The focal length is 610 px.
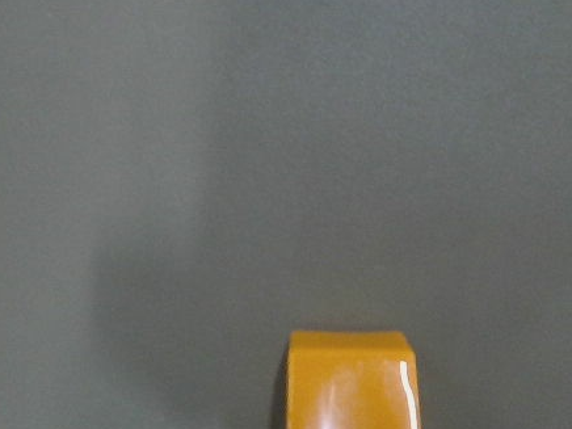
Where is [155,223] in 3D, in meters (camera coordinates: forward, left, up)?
(0.175, 0.037, -0.003)

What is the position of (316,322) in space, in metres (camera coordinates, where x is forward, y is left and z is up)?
(0.175, -0.009, -0.031)

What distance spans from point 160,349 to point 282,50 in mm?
92

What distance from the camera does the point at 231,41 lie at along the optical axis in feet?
0.56

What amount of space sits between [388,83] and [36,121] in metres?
0.10

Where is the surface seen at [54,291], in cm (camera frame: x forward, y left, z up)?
(17.8, 6.7, -2.2)

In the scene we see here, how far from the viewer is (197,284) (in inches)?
6.92

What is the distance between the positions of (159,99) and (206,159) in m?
0.02

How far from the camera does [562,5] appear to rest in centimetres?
16.6

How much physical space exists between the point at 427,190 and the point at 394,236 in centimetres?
1.6

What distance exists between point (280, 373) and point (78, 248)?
0.07 metres

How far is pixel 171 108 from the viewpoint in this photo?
0.17 metres

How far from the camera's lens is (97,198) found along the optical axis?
6.90 inches

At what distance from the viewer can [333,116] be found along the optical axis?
171mm

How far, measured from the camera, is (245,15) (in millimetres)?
170

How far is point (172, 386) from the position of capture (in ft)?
0.58

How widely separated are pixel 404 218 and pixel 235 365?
0.06 m

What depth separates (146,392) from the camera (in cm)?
17.9
